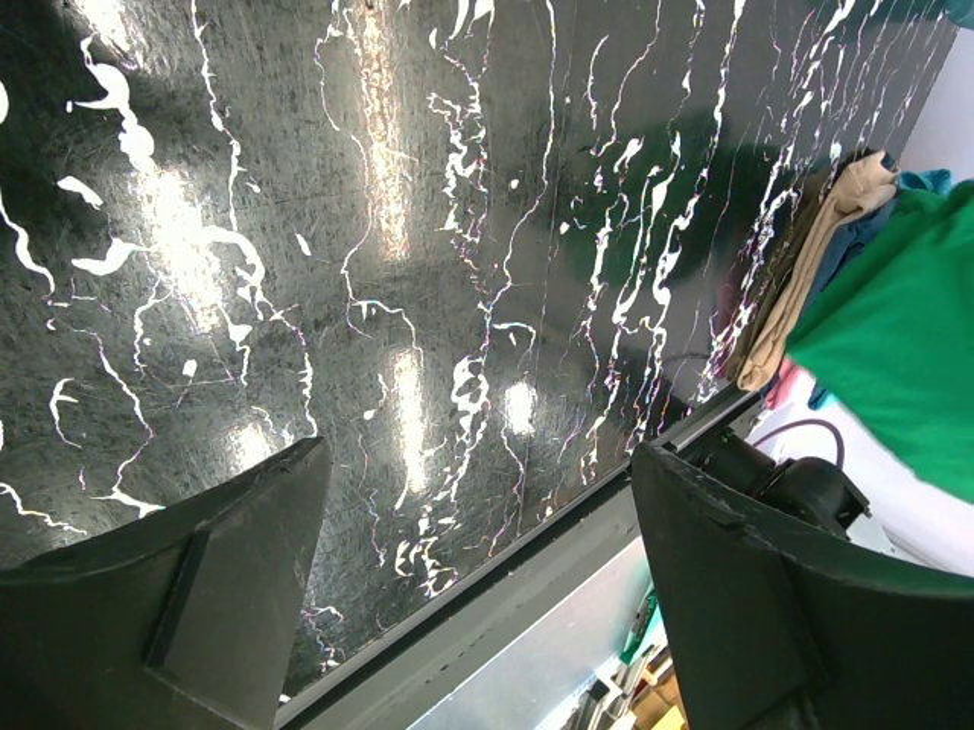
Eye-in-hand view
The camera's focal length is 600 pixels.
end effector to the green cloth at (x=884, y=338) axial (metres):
0.221
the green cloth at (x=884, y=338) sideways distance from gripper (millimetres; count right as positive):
294
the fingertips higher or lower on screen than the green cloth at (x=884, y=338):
lower
